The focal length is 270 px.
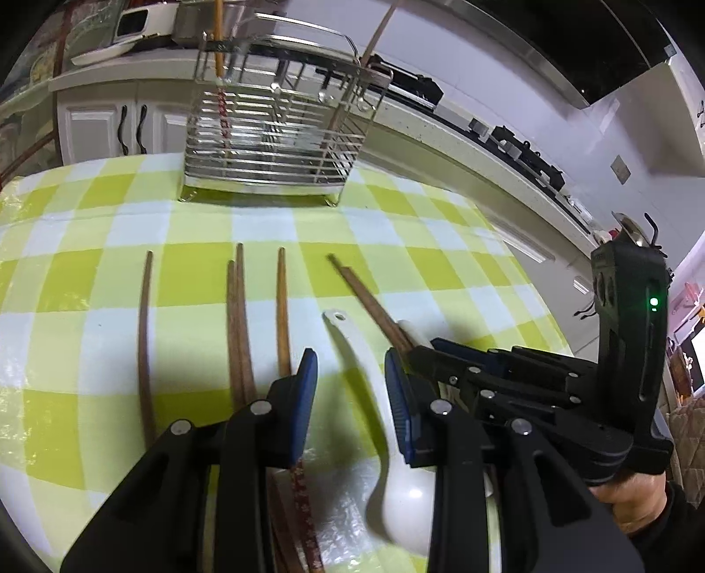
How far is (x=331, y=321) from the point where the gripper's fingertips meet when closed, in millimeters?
59

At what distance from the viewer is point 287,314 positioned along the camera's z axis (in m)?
0.176

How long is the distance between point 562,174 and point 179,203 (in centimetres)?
138.0

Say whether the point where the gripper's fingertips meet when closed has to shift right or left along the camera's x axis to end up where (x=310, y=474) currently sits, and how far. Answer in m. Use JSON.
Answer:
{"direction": "left", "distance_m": 0.021}

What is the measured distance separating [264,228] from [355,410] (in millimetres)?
161

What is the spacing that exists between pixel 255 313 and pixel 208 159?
134 millimetres

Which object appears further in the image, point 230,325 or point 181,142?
point 181,142

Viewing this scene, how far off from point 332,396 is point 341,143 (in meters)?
0.205

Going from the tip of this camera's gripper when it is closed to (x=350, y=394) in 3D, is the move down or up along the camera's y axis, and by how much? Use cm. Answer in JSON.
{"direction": "down", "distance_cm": 2.9}

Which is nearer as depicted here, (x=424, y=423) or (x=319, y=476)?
(x=424, y=423)

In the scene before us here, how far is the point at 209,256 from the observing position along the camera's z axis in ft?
0.593

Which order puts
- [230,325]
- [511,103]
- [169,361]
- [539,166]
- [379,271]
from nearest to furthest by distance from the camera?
[169,361], [230,325], [379,271], [539,166], [511,103]

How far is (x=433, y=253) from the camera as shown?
11.50 inches

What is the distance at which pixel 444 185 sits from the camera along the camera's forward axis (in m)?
0.465

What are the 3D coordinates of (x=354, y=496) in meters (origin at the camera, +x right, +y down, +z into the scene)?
(0.002, 0.114, 0.118)

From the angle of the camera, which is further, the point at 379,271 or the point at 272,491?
the point at 379,271

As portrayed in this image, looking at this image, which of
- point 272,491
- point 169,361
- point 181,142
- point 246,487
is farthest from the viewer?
point 181,142

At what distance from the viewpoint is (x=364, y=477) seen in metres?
0.128

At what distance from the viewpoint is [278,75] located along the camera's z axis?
0.450ft

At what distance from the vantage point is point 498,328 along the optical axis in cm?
25.6

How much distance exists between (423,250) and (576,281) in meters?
0.682

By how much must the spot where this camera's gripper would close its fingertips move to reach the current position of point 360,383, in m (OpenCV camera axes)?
(0.006, 0.024, 0.035)

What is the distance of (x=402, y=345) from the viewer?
7.58 inches

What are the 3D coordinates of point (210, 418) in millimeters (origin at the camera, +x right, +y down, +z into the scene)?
(-75, 67, 119)

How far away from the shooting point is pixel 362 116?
36.2 cm

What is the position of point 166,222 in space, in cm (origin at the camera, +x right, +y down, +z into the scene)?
(-15.3, -5.6, 18.2)

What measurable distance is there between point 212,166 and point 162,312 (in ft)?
0.418
